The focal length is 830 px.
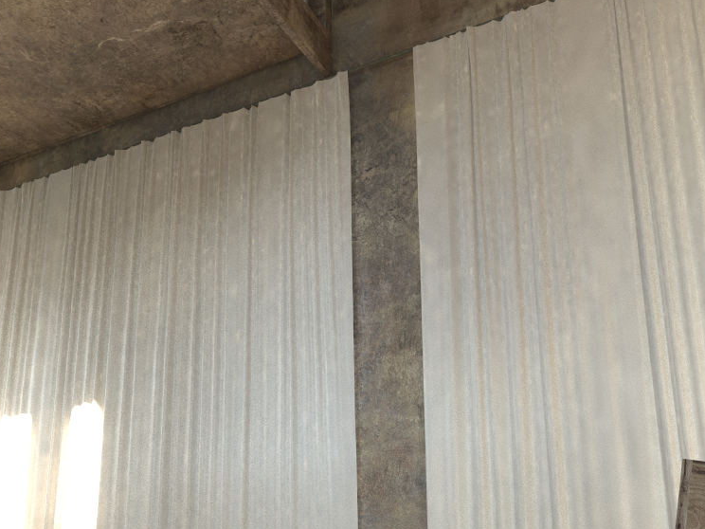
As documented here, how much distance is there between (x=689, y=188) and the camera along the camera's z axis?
9.42 meters

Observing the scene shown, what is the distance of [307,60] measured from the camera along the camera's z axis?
1288 cm

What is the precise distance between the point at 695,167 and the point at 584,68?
193cm

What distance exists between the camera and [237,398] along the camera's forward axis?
1109cm

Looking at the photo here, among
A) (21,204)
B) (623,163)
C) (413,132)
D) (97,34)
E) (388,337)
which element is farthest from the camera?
(21,204)

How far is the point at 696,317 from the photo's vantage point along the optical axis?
884 cm

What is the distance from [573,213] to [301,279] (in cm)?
358

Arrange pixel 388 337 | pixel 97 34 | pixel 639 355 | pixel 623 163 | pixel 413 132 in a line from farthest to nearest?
1. pixel 97 34
2. pixel 413 132
3. pixel 388 337
4. pixel 623 163
5. pixel 639 355

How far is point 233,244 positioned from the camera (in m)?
12.0

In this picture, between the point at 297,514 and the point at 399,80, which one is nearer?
the point at 297,514

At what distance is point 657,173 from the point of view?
960cm

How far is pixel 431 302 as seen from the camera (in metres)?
10.3

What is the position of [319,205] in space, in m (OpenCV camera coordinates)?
(-0.45, -0.79, 11.60)

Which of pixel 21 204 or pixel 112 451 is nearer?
pixel 112 451

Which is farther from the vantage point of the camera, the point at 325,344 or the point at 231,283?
the point at 231,283

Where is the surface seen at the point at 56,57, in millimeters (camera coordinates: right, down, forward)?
(-4433, -3067, 12794)

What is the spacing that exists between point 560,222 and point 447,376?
7.20 ft

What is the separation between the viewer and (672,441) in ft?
27.6

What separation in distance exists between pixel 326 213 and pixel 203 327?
2362 millimetres

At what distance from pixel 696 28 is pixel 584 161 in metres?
1.85

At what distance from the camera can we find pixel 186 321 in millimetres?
11936

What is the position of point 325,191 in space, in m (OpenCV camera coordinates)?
(-0.38, -0.97, 11.65)

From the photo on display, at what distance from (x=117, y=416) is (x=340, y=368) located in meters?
3.68
